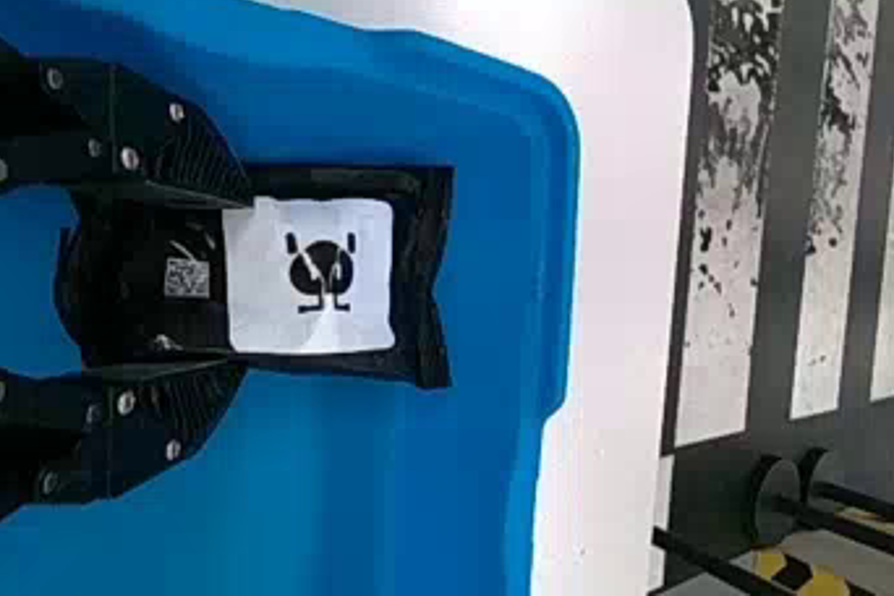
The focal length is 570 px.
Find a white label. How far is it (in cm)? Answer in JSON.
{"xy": [369, 215], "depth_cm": 21.3}
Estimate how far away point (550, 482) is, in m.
0.316
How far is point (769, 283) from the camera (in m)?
1.934
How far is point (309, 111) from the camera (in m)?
0.180
